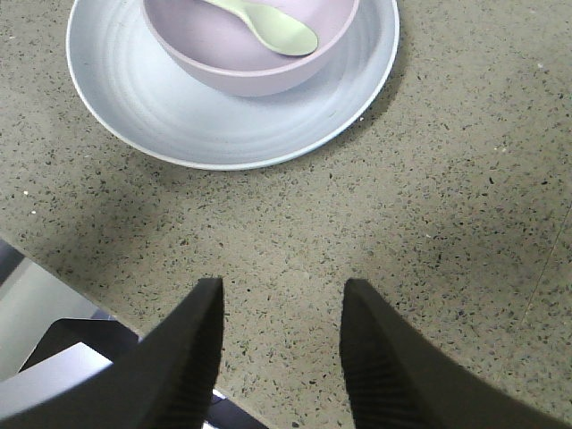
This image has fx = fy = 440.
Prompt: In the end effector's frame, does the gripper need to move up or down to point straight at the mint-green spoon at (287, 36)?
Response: It's up.

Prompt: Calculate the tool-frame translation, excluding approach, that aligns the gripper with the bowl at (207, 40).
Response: It's 5.4 centimeters left and 6.5 centimeters up.

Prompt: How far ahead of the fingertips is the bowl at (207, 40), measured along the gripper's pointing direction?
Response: Roughly 23.7 centimeters ahead of the tips.

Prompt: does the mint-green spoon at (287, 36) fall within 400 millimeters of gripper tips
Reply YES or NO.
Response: YES

